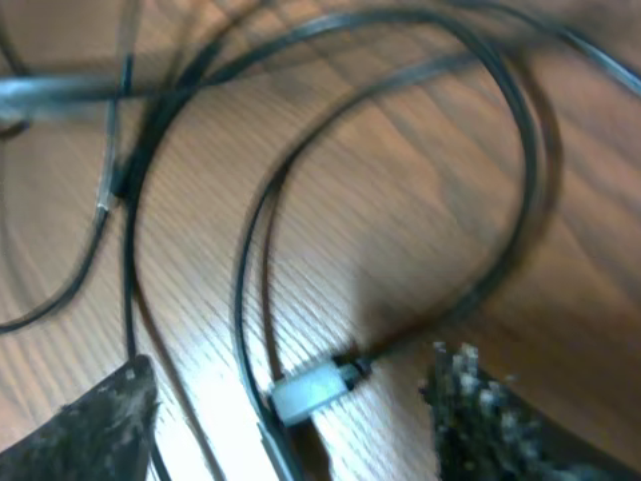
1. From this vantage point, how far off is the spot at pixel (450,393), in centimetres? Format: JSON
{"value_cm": 8.7}
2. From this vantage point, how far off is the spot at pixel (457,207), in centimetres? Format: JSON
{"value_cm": 14.8}
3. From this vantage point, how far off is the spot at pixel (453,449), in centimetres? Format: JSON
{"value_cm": 8.8}
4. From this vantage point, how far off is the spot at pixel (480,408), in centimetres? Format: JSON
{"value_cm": 7.5}
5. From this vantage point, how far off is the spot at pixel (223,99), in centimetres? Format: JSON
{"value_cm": 18.3}
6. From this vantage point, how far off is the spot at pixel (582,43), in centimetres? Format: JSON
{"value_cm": 14.6}
